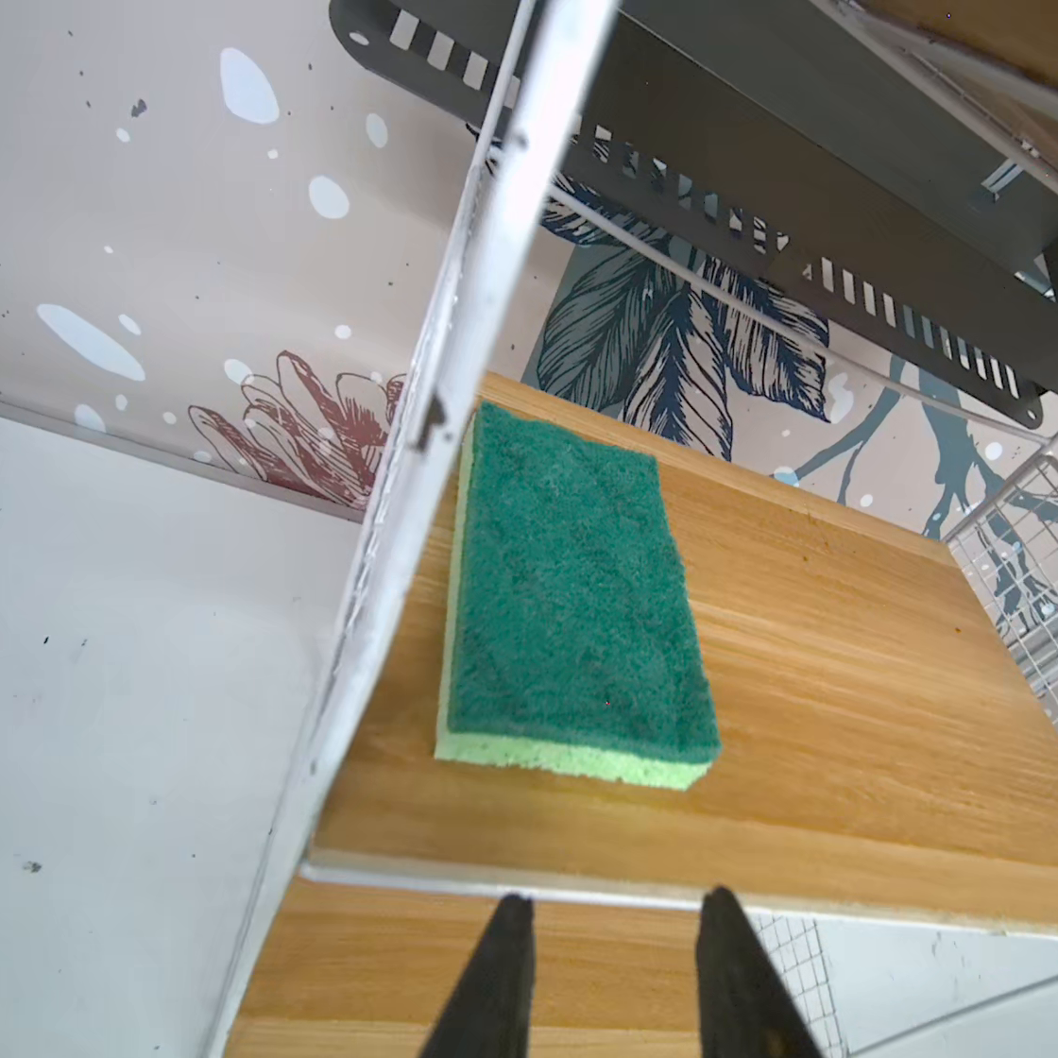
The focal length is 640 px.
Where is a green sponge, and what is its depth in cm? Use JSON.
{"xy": [576, 691], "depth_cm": 16.1}
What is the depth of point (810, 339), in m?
0.492
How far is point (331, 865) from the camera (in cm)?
13.3
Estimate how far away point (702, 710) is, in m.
0.172
